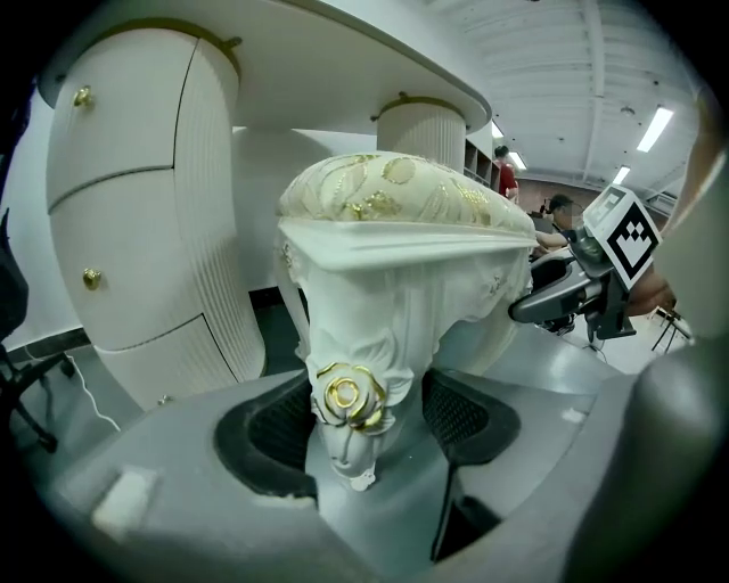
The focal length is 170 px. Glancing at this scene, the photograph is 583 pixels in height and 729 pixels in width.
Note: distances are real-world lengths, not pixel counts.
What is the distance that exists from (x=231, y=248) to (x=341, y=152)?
0.65 metres

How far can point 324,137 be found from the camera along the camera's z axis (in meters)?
0.58

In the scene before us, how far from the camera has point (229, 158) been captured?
249mm

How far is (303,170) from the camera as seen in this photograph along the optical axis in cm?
59.6

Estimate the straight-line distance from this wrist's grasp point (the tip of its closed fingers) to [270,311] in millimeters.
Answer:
708

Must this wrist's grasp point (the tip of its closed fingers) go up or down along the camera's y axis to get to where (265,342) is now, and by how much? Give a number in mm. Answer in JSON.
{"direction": "down", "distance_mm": 133}

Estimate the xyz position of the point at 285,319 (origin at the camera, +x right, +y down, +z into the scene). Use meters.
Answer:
(-0.324, 0.125, 0.644)

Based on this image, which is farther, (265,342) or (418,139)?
(265,342)

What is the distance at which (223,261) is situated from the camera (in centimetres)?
27.4

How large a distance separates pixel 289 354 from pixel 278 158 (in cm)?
71.5

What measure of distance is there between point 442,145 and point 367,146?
504 millimetres

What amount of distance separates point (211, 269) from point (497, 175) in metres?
2.11

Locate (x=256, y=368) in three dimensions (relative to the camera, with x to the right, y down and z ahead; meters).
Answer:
(-0.278, 0.204, 0.371)

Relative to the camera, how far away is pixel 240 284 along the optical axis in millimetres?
335

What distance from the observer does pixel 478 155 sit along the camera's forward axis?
1.04m

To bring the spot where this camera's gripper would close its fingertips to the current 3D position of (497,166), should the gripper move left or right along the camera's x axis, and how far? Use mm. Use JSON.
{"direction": "right", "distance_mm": 1222}

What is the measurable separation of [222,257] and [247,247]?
399 mm

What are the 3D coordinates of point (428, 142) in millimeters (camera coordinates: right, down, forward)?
(160, -375, 350)

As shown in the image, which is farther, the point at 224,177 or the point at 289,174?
the point at 289,174

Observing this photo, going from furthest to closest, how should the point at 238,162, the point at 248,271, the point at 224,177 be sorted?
the point at 248,271
the point at 238,162
the point at 224,177

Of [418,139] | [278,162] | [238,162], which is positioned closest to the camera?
[418,139]

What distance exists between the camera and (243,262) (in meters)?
0.61

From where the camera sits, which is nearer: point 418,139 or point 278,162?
point 418,139

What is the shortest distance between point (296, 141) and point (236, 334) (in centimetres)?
71.4

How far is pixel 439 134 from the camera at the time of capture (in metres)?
0.34

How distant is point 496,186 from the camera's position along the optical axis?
1280 millimetres

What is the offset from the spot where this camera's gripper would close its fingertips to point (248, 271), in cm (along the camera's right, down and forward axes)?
(-49.9, -12.3, 52.6)
